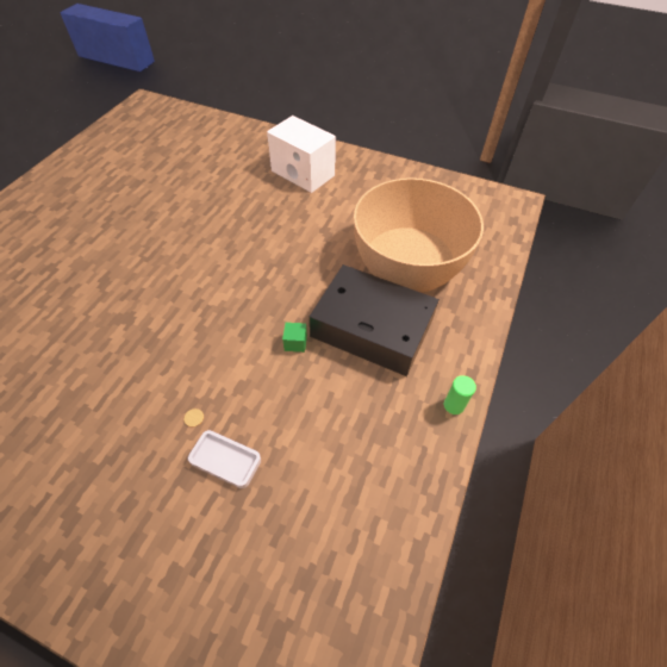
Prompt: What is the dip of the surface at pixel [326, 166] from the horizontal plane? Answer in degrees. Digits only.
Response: 90

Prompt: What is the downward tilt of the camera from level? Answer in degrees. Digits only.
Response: 55

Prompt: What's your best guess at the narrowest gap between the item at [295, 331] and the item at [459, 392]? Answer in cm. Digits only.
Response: 20.5

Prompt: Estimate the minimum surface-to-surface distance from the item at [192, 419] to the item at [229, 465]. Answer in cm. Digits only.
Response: 1.9

